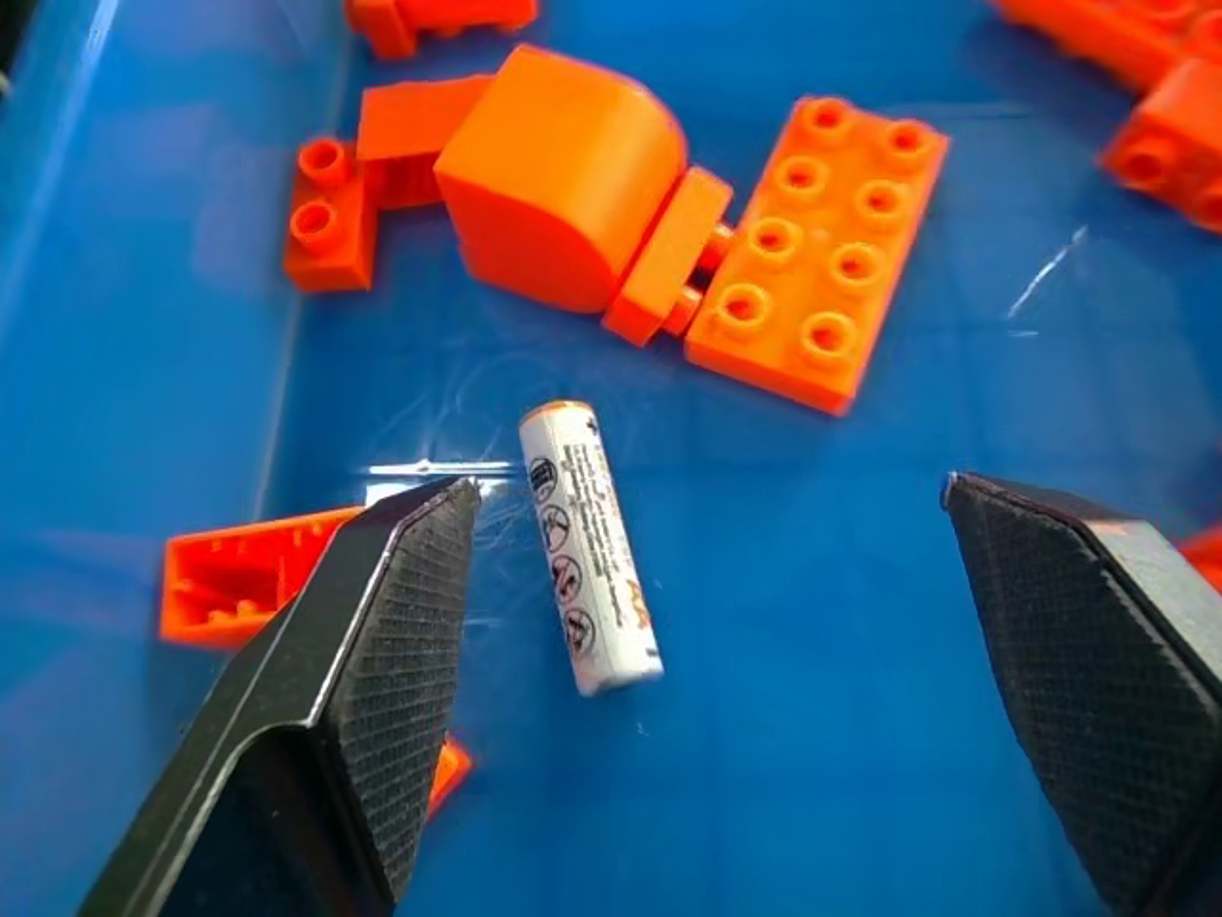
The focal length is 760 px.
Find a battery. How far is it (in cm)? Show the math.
Position in the image: (589, 547)
Edge pixels: (546, 403), (622, 685)
Apparent size = √((622 - 546)² + (685 - 403)²) = 292 px
Real size ≈ 4.9 cm
Depth = focal length × real size / apparent size = 760 × 4.9 / 292 = 12.8 cm
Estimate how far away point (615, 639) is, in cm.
12.0
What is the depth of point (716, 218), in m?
0.143
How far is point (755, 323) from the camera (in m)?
0.134
